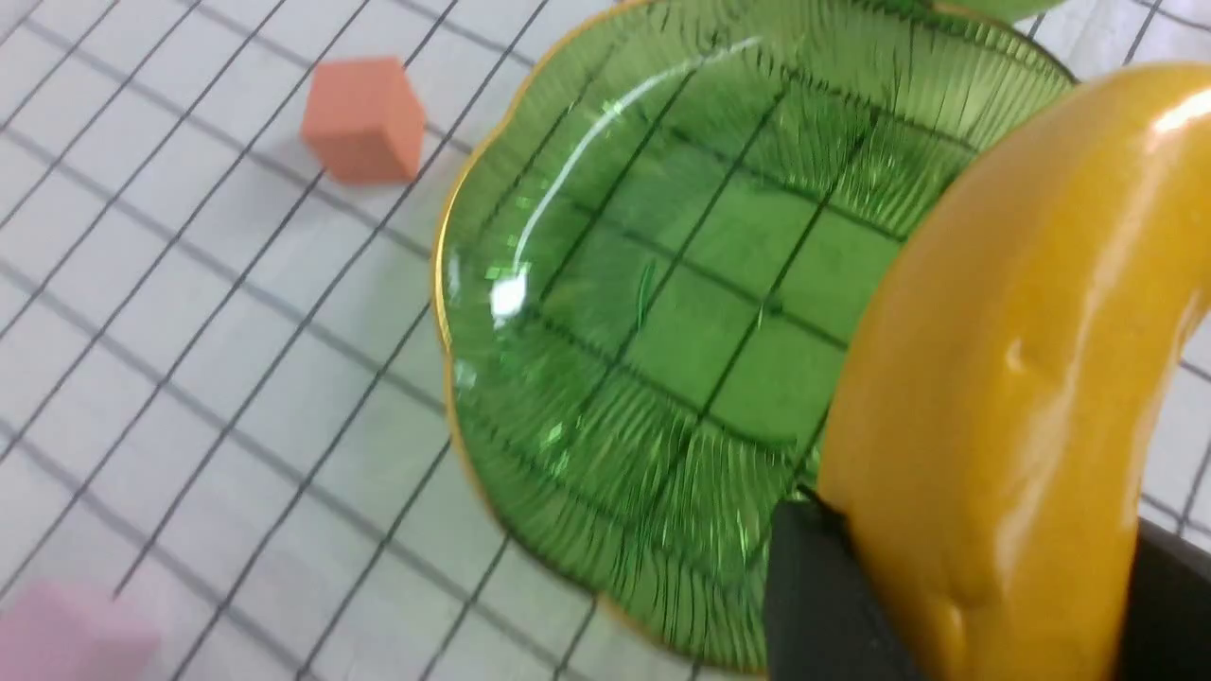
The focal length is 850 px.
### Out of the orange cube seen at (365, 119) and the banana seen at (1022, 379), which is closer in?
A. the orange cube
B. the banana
B. the banana

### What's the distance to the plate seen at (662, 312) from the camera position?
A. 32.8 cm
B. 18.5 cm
A. 32.8 cm

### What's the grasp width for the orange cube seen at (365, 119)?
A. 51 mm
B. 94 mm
A. 51 mm

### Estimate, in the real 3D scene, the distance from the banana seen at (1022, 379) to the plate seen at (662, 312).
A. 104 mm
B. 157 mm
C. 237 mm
C. 237 mm

